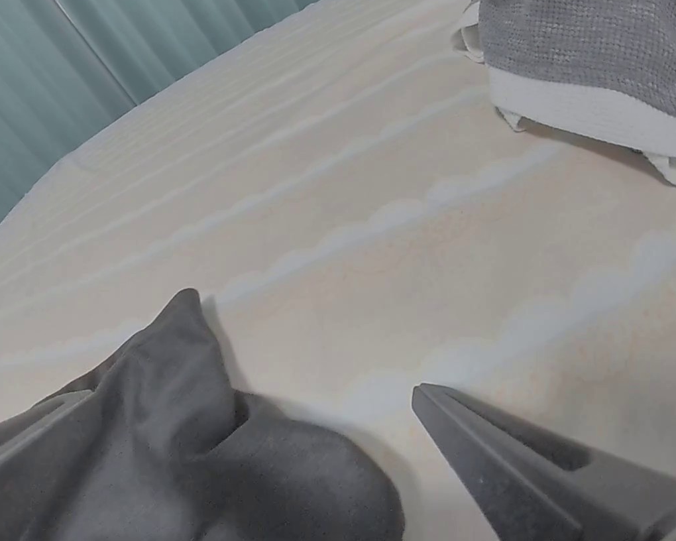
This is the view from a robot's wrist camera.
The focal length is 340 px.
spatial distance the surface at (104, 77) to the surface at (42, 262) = 47 in
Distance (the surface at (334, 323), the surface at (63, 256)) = 14 in
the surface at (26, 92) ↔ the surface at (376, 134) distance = 68 in
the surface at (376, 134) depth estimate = 9 in
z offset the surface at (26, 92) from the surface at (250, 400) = 34 in
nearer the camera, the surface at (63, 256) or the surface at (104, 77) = The surface at (63, 256)
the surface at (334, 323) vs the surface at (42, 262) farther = The surface at (42, 262)
